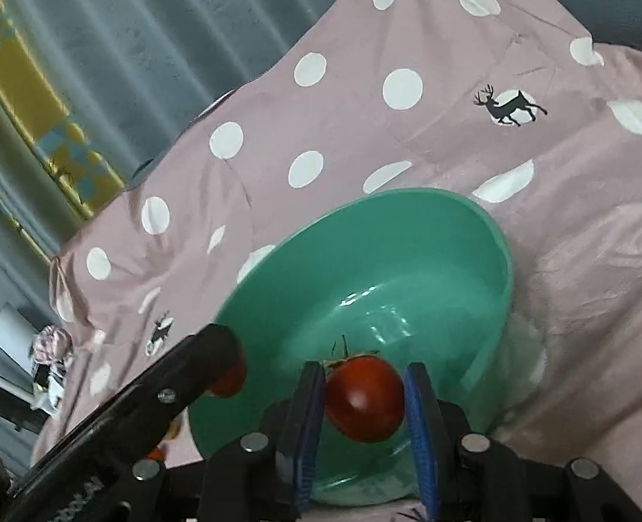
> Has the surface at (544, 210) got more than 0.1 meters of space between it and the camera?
yes
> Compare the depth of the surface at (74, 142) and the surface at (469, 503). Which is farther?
the surface at (74, 142)
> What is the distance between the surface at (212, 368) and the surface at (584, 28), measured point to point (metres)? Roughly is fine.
approx. 0.63 meters
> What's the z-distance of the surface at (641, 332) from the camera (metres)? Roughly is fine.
approx. 0.13 meters
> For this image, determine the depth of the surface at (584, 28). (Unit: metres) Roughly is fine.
approx. 0.36 meters
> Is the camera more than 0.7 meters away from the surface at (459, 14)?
no
